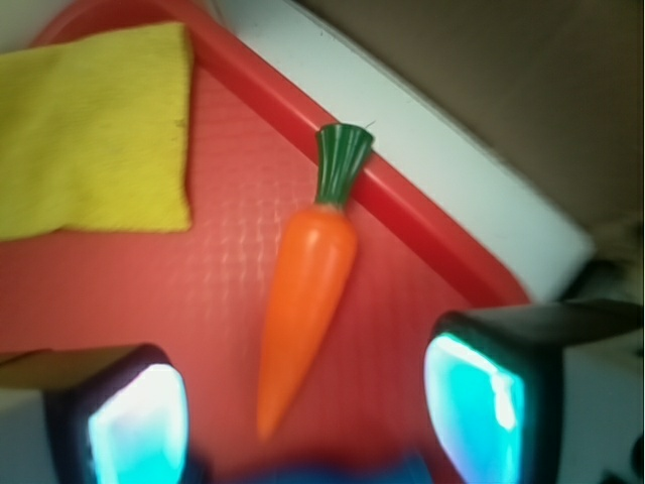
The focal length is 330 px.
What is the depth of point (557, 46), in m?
0.09
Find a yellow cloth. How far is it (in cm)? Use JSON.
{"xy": [95, 106], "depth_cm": 15.7}
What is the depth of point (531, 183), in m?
0.15
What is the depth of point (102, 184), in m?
0.16
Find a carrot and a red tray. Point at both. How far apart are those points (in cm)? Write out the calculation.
Carrot: pixel (318, 244), depth ~ 13.5 cm
Red tray: pixel (186, 292), depth ~ 15.6 cm
Gap across the image ~ 6.5 cm
Depth gap = 15.6 - 13.5 = 2.1 cm
Straight-line distance = sqrt(gap across the image**2 + depth gap**2) = sqrt(6.5**2 + 2.1**2) = 6.8 cm
